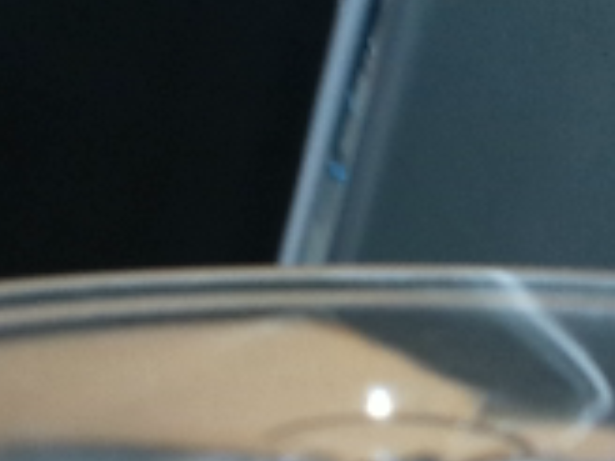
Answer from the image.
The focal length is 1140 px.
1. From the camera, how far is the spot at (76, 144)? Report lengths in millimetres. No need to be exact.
It's roughly 649 mm from the lens.
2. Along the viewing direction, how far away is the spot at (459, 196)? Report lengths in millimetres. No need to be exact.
Roughly 679 mm.
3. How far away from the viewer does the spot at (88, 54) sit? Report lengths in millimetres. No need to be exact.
627 mm from the camera.
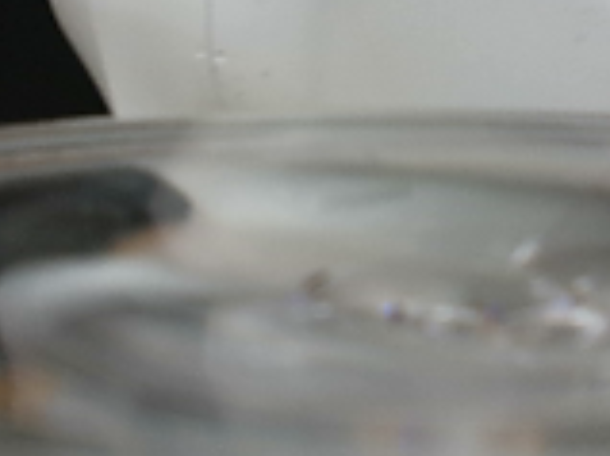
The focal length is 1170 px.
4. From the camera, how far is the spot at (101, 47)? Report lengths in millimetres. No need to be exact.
It's roughly 298 mm from the lens.
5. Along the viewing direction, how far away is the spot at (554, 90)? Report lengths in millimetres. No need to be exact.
Roughly 215 mm.
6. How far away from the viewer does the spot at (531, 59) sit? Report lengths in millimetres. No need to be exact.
218 mm from the camera.
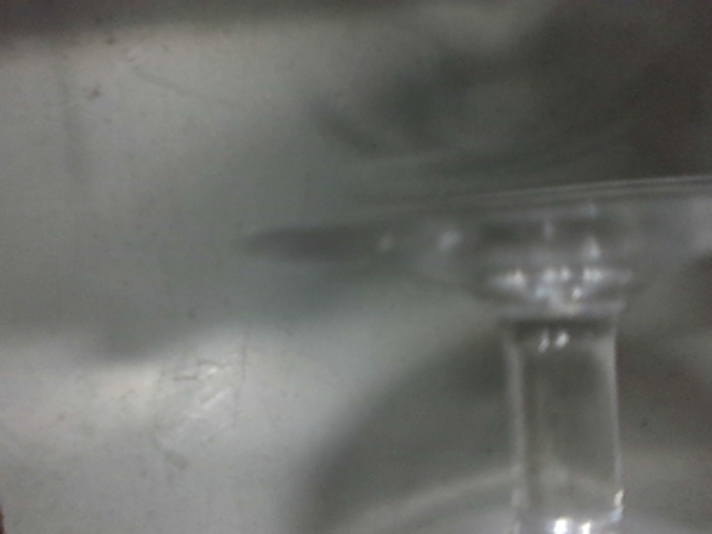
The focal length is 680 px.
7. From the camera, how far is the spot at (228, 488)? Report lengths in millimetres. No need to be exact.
It's roughly 116 mm from the lens.
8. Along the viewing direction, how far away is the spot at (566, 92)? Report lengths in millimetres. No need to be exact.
Roughly 109 mm.
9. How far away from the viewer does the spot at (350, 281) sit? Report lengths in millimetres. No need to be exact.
111 mm from the camera.
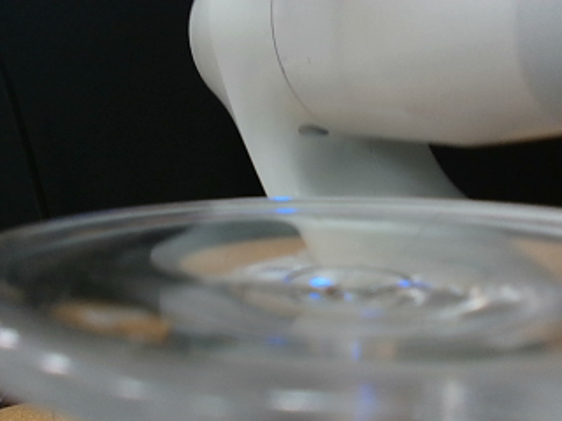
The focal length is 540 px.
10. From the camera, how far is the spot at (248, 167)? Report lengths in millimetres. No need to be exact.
It's roughly 555 mm from the lens.
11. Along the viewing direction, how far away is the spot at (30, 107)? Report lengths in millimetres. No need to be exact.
Roughly 504 mm.
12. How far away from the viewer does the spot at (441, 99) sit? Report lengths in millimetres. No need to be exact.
195 mm from the camera.
